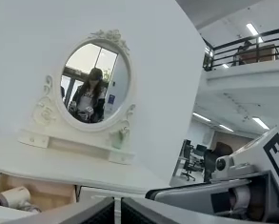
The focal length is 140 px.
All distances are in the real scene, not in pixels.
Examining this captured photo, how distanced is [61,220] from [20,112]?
942 mm

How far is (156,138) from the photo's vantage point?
1.153m

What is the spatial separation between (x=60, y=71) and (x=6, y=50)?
394mm

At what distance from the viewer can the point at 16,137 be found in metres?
0.607

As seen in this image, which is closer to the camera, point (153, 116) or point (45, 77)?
point (45, 77)

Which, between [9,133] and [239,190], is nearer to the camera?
[239,190]

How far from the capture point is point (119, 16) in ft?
3.115

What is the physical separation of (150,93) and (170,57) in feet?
1.203

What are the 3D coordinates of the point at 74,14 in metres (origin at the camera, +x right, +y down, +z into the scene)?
(-0.411, -0.662, 0.816)

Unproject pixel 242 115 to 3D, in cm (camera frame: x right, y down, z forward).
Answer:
(363.7, 6.7, 461.6)

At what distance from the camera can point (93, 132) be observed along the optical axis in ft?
2.942

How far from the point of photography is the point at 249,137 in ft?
17.674

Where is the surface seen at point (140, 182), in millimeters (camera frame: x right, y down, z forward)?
(10, 361, 686)

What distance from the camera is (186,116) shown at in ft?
4.314

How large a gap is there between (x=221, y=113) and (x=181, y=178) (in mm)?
2826

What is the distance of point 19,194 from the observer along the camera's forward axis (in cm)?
34.5

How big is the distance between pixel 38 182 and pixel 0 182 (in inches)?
6.16

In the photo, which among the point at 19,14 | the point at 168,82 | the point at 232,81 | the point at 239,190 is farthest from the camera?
the point at 232,81

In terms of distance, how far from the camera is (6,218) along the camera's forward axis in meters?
0.203

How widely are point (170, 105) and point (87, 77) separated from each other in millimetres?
687

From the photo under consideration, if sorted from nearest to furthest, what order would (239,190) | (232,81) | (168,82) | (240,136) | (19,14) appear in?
(239,190), (19,14), (168,82), (232,81), (240,136)

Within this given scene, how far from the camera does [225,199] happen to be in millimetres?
114

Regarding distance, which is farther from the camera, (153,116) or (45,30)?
(153,116)
